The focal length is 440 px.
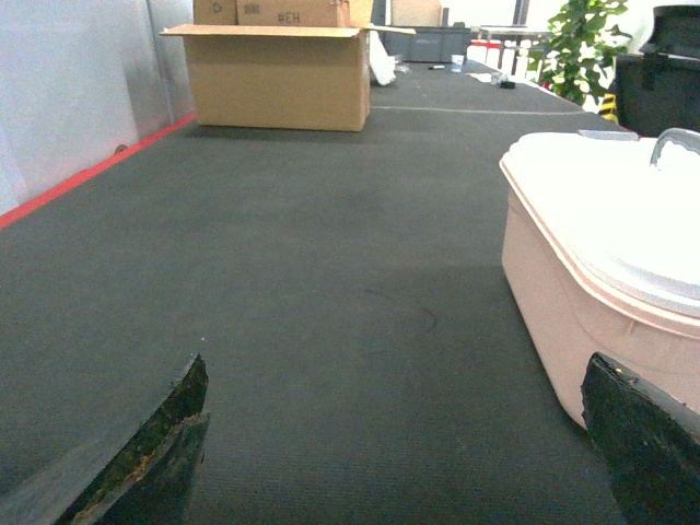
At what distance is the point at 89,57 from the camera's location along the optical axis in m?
0.904

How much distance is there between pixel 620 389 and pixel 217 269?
525 millimetres

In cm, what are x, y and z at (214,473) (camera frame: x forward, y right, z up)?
(32.2, -10.6, -14.6)

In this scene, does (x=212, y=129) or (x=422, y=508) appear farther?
(x=212, y=129)

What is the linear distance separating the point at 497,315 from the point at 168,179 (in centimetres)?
66.7

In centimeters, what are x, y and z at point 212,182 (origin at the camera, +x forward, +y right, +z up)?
(83.8, -28.0, 17.4)

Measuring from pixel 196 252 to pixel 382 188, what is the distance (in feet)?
1.193

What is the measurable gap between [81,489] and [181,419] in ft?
0.078

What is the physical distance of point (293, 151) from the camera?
1.012m

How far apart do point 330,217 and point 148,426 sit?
637 mm

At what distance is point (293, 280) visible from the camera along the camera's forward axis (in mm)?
538

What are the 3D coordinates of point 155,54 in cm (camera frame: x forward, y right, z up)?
(115.5, -53.7, 57.8)

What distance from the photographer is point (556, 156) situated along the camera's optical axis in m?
0.429

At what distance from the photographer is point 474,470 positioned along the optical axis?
32.7 cm

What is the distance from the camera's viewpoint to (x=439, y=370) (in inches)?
16.05

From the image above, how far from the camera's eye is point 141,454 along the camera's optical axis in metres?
0.073

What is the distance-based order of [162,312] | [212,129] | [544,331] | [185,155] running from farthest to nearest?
[212,129]
[185,155]
[162,312]
[544,331]

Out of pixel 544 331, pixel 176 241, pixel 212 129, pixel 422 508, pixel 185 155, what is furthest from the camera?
pixel 212 129

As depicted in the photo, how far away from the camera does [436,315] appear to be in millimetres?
479

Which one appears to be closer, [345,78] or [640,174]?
[640,174]

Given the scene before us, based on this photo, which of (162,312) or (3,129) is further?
(3,129)

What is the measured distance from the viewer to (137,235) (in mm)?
641

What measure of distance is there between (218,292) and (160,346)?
10.0 centimetres
